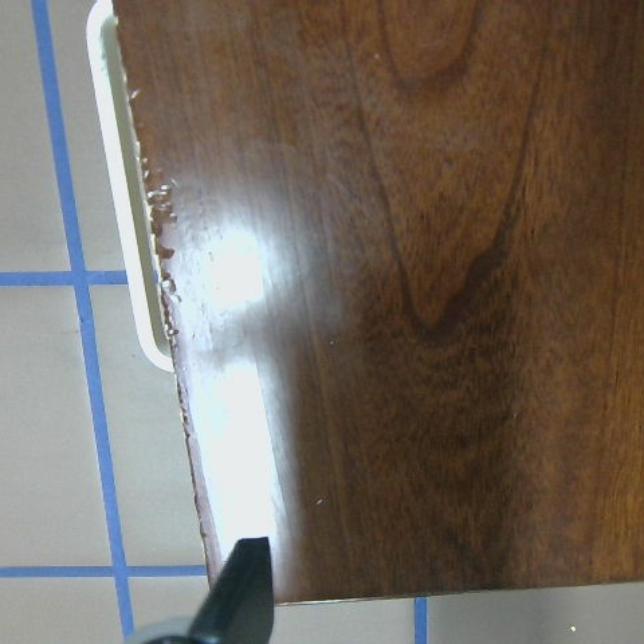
[INFO] gripper-frame in-plane fingertip move to the white handle seen at (125, 201): 14 centimeters left, then 10 centimeters up
[INFO] fingertips to the white handle seen at (125, 201) along approach axis: 13 centimeters
